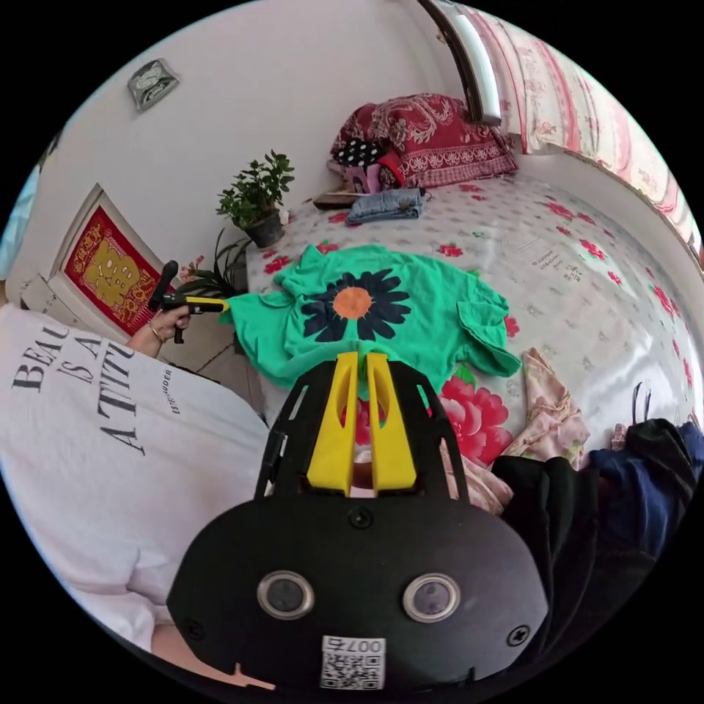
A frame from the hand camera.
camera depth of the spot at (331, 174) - 127.2 centimetres
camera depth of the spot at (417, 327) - 52.9 centimetres
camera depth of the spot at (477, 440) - 35.4 centimetres
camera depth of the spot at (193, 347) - 196.8 centimetres
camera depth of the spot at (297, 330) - 63.7 centimetres
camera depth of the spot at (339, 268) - 74.7 centimetres
